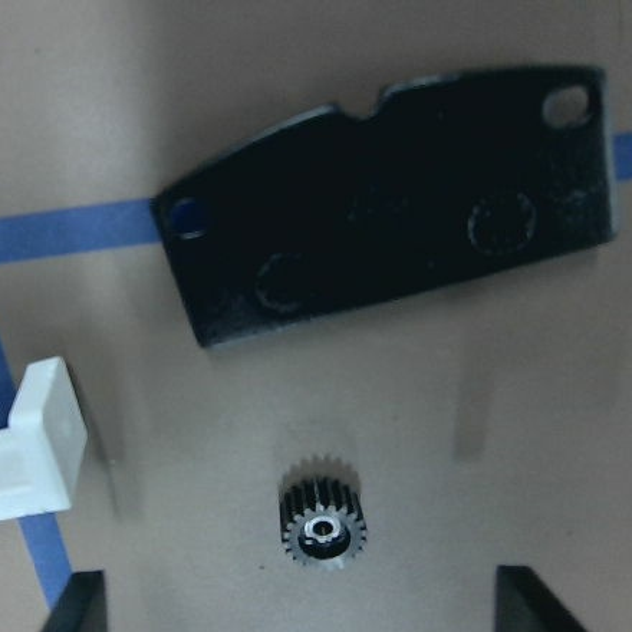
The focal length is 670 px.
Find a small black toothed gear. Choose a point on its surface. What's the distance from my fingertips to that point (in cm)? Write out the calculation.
Where the fingertips would meet: pixel (296, 586), depth: about 16.0 cm
Small black toothed gear: pixel (322, 523), depth: about 16.7 cm
Forward = object depth - fingertip depth = 16.7 - 16.0 = 0.7 cm
Right of the fingertips: about 0.7 cm
Down from the fingertips: about -1.3 cm
Total distance = sqrt(forward^2 + right^2 + down^2) = sqrt(0.7^2 + 0.7^2 + (-1.3)^2) = 1.6 cm
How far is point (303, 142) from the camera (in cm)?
12.6
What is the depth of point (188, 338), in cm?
15.3
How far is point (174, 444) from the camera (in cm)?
16.5
